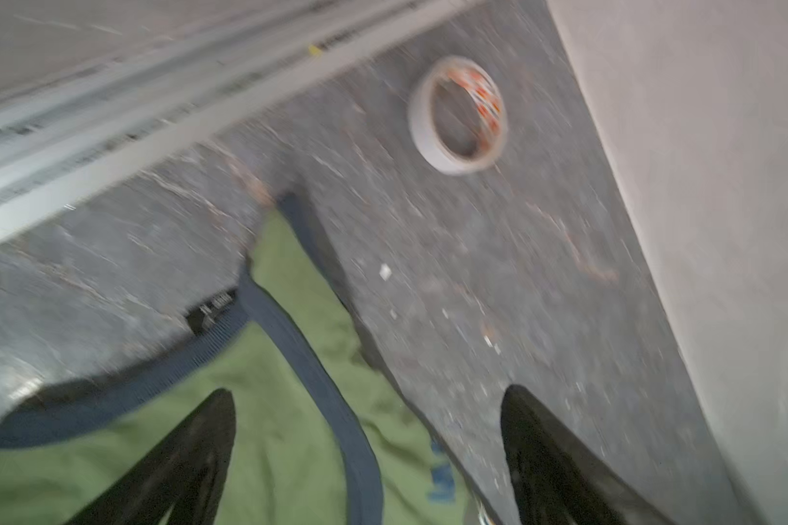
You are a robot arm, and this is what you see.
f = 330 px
Relative to the tape roll located at (x=419, y=114), which way is the strap located at (x=288, y=275) in the photo: right or left?
left
Starting from the tape roll located at (x=419, y=114), which way in the image do you go to reach the strap located at (x=288, y=275): up or down?
down
Would a 20 centimeters forward shift leave the gripper's fingertips short of the strap located at (x=288, y=275)?
No
